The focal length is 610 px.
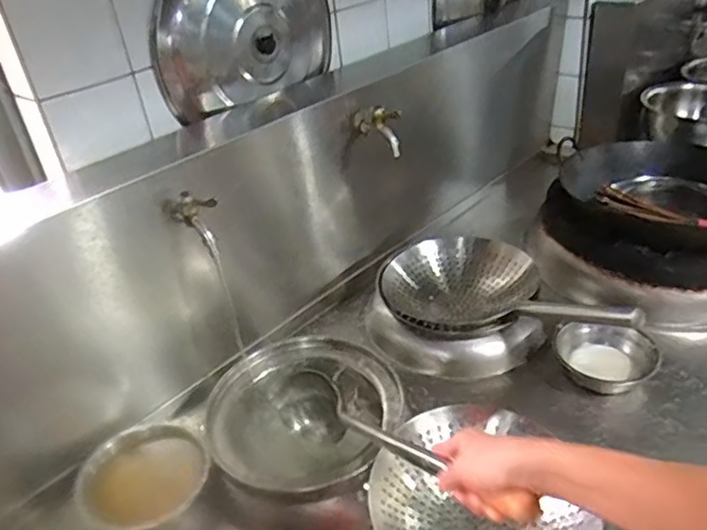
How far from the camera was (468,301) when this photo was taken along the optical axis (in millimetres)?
1184

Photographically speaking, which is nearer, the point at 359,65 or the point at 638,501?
the point at 638,501

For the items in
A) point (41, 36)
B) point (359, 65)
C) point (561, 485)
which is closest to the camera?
point (561, 485)

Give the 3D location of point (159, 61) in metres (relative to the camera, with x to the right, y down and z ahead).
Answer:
(-0.306, -0.321, 0.967)

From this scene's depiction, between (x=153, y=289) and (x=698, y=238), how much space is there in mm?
998

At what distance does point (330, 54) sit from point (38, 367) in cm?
79.2

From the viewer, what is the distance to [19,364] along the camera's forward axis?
3.413 ft

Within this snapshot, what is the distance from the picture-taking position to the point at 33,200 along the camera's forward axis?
99.3 cm

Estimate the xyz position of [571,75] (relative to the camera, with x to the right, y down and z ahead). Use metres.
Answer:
(0.584, -0.509, 1.642)

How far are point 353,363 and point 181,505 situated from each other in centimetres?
33.8

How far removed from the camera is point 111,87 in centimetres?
93.5

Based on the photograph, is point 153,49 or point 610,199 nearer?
point 153,49

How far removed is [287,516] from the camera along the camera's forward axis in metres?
0.85

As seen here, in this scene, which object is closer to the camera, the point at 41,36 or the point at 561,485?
the point at 561,485

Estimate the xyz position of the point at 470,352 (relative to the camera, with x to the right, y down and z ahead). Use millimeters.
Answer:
(213, 161, 1120)

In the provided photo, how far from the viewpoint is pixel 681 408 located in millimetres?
981

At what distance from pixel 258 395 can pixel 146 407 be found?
0.27 metres

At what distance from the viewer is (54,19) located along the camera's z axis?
84.7cm

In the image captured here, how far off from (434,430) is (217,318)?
0.51 m

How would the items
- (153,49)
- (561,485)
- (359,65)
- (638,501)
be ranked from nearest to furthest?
(638,501) → (561,485) → (153,49) → (359,65)

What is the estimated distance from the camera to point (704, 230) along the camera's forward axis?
1091 mm

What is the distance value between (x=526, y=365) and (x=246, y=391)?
0.51 meters

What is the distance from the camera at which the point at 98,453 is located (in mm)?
899
